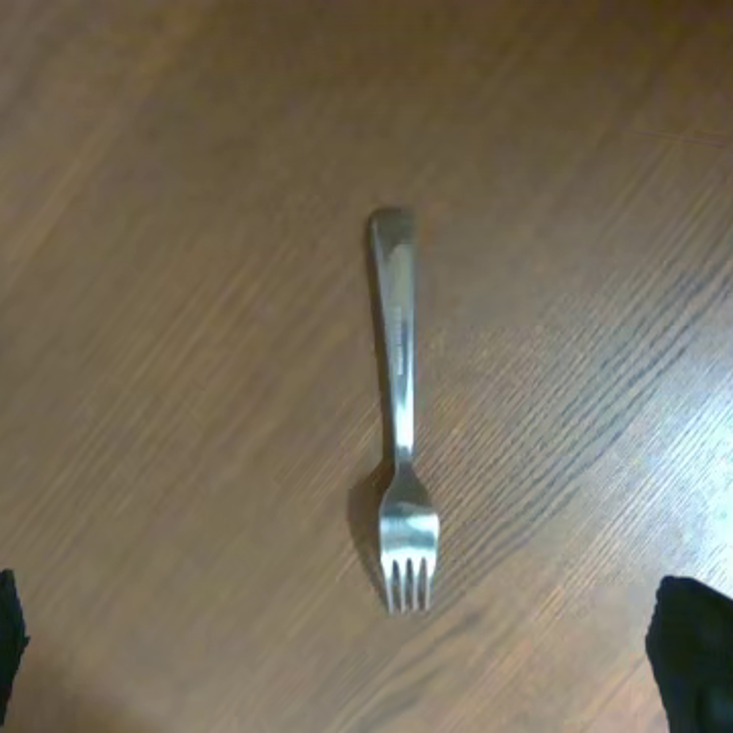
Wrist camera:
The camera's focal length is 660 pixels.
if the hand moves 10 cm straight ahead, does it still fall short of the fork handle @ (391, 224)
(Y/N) Y
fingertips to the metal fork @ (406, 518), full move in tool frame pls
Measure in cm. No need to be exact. Right: 3 cm; down: 12 cm; forward: 17 cm
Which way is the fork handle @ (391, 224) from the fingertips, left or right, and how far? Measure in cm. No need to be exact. Right: 3 cm
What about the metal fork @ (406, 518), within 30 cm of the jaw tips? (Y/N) Y
